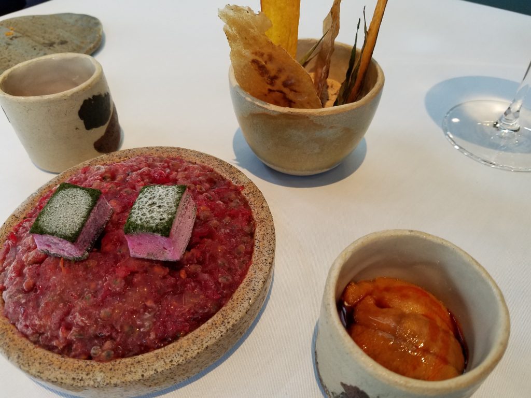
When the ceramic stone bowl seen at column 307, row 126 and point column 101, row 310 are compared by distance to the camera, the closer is point column 101, row 310.
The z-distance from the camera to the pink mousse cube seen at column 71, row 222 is 11.1 inches.
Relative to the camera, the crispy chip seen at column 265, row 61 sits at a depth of 13.4 inches.
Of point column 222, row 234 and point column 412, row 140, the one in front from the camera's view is point column 222, row 234.
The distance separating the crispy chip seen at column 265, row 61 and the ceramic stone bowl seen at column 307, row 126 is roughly 1.9 inches.
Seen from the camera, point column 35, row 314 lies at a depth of 11.1 inches.
